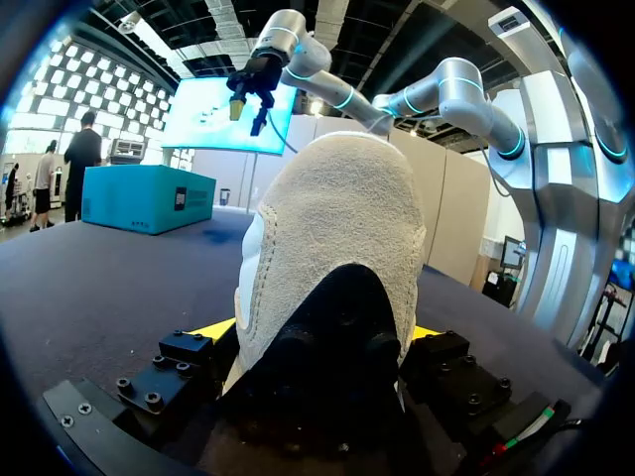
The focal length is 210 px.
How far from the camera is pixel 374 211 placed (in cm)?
7.2

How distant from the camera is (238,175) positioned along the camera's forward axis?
2165mm

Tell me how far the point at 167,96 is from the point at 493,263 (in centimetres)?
715.0

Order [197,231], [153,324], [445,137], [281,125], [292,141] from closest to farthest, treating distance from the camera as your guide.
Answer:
[153,324], [197,231], [281,125], [292,141], [445,137]

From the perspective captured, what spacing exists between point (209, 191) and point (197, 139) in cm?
106.7

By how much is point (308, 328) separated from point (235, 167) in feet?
7.991

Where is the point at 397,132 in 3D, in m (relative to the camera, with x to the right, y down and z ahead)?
(0.915, -1.241, 1.999)

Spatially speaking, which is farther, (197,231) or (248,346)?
(197,231)

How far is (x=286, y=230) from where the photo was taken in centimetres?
7.3

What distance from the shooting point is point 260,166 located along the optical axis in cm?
214.3

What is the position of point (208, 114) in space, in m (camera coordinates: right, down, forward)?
(-0.831, -0.996, 1.251)

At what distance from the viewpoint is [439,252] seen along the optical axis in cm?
227.4

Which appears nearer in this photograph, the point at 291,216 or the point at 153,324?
the point at 291,216

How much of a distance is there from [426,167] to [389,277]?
2513 mm

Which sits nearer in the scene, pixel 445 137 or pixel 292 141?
pixel 292 141

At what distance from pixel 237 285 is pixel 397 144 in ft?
7.727

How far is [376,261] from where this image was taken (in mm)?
71

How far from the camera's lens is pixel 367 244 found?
71 millimetres

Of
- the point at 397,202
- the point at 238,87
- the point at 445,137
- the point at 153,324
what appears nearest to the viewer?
the point at 397,202

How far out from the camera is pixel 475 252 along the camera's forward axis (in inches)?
88.76

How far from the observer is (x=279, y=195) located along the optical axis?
0.252 ft

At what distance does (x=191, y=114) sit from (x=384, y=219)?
1.815 metres

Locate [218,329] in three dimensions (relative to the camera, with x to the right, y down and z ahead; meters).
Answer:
(-0.048, 0.043, 0.090)
